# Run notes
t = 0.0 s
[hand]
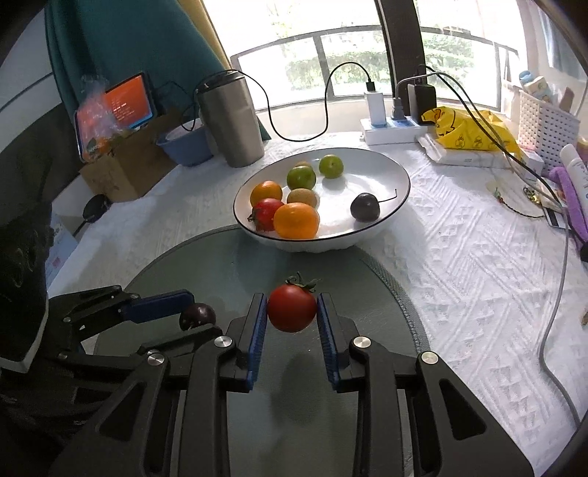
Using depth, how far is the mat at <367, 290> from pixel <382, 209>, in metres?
Roughly 0.076 metres.
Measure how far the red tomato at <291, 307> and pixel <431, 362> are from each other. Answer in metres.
Somewhere around 0.075 metres.
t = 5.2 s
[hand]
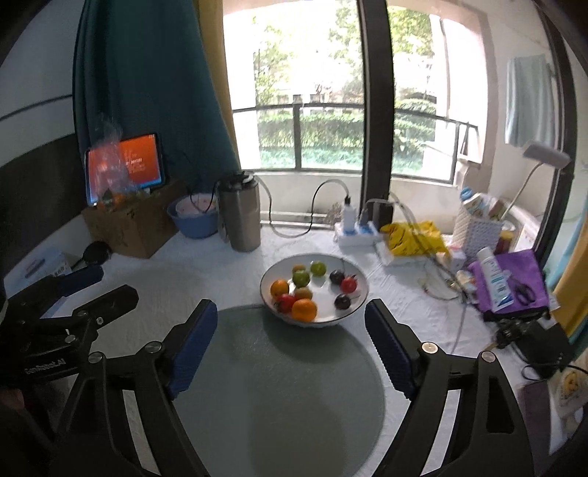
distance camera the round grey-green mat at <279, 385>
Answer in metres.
0.240 metres or so.
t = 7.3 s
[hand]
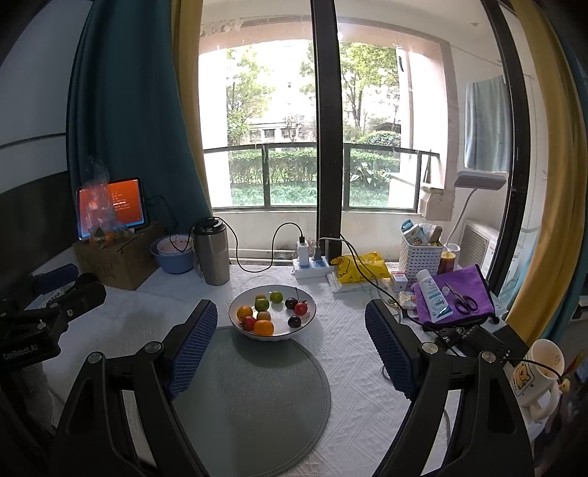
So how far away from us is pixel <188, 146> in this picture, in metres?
Pixel <188, 146> sits about 0.504 metres away.
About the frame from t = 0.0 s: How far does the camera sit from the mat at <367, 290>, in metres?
It's roughly 0.153 metres from the lens.
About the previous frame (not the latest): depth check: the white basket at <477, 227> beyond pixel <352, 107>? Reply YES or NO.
NO.
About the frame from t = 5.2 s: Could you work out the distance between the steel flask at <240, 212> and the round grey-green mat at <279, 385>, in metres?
It's about 0.335 metres.
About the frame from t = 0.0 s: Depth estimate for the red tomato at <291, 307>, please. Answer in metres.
Maybe 0.115 metres.
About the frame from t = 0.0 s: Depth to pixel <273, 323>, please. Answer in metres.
That's 0.123 metres.
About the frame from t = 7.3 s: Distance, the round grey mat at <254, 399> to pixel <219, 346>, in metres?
About 0.136 metres.
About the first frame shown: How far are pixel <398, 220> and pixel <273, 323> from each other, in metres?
Straight line: 0.148 metres.
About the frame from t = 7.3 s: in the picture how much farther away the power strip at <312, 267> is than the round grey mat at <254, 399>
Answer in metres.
0.333 metres, approximately.
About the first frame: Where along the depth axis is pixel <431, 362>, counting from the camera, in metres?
It's 0.060 metres away.
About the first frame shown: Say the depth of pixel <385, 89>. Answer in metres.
I'd estimate 1.463 metres.
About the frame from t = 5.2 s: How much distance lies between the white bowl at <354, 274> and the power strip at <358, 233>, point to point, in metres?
The distance is about 0.144 metres.
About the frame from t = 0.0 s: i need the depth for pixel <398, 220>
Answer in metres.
About 0.195 metres.
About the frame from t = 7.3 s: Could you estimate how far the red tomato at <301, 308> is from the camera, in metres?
0.451 metres from the camera.
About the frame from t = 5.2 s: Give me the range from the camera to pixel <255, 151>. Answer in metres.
Approximately 2.014 metres.
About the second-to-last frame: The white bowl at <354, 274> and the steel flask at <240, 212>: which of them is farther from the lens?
It would be the steel flask.
